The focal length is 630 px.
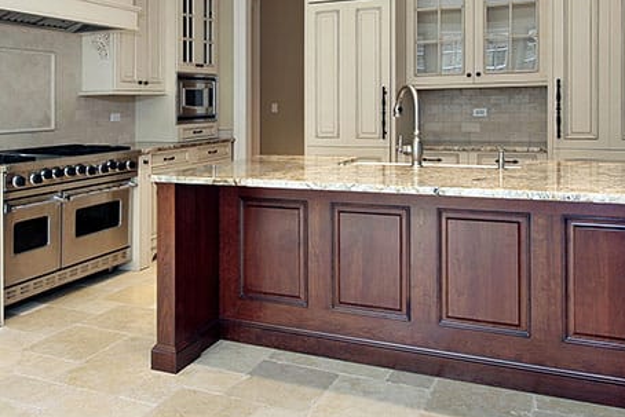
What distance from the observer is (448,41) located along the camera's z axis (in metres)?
4.75

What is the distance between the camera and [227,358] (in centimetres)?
306

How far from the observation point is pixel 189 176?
2715 mm

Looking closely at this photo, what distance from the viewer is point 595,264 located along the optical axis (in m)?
2.45

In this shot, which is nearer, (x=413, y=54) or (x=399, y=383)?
(x=399, y=383)

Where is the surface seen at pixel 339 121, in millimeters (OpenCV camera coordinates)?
(212, -688, 4861)

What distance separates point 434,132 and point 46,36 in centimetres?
309

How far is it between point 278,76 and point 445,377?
220 inches

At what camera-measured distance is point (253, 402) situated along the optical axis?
2.64 metres

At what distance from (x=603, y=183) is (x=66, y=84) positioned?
389 cm

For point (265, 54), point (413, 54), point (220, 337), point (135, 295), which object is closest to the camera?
point (220, 337)

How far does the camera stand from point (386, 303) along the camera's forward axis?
284cm

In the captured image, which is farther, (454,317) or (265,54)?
(265,54)

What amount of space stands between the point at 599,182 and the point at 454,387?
1.05 metres

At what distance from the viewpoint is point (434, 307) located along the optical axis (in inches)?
108

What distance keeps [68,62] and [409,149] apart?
266cm

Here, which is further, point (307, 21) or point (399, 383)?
point (307, 21)

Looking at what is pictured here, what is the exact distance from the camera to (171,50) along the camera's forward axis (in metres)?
5.27

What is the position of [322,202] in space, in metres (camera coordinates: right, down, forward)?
(0.05, -0.03, 2.87)

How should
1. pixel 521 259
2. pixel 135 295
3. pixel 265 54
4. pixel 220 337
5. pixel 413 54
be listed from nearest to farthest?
1. pixel 521 259
2. pixel 220 337
3. pixel 135 295
4. pixel 413 54
5. pixel 265 54

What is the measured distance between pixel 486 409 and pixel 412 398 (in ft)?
0.96

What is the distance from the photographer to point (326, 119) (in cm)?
491

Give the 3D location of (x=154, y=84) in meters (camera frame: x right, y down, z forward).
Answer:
(-1.33, -1.05, 5.20)
